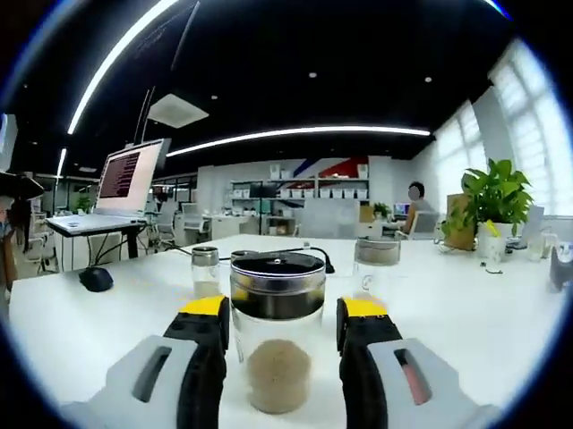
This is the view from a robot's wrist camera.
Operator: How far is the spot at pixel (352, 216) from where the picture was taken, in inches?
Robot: It's roughly 53.7 in from the lens.
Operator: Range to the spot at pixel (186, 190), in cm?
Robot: I'd say 529.7 cm.
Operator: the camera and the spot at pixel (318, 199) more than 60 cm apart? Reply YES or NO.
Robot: YES
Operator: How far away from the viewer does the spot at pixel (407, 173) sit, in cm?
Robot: The depth is 428.9 cm.
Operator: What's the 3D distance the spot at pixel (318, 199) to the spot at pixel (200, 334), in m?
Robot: About 1.487 m.
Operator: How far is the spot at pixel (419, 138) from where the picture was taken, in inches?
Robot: About 138.4 in from the camera.
